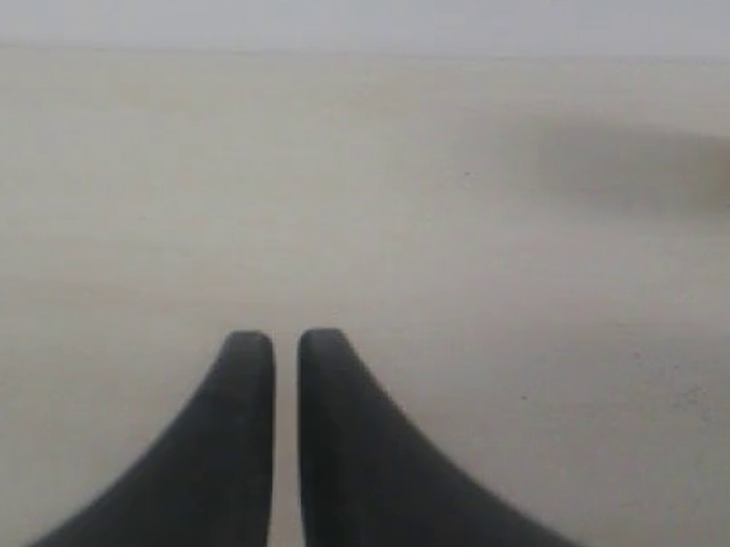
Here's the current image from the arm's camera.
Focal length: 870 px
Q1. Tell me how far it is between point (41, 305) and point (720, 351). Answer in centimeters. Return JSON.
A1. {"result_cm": 32.2}

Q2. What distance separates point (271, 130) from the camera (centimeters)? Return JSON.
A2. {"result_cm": 57.7}

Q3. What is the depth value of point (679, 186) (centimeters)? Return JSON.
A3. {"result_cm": 56.0}

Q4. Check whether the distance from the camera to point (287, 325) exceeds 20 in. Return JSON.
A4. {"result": false}

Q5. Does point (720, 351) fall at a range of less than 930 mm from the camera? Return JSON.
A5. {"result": true}

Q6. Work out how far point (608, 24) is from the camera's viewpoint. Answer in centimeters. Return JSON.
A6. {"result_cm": 69.0}

